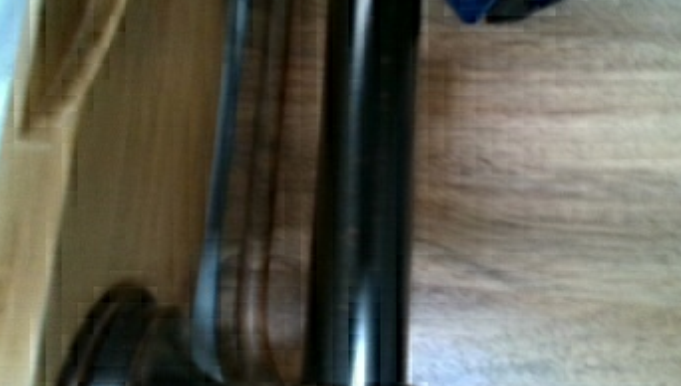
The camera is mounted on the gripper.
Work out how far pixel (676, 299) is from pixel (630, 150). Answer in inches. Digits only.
1.9
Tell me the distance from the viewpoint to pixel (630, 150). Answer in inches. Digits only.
7.8
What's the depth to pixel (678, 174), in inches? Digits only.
7.7
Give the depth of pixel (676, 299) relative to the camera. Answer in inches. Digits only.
7.4
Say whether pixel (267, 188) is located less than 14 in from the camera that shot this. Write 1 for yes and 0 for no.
1
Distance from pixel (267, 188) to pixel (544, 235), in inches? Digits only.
3.5
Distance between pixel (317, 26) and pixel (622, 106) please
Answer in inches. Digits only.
4.2
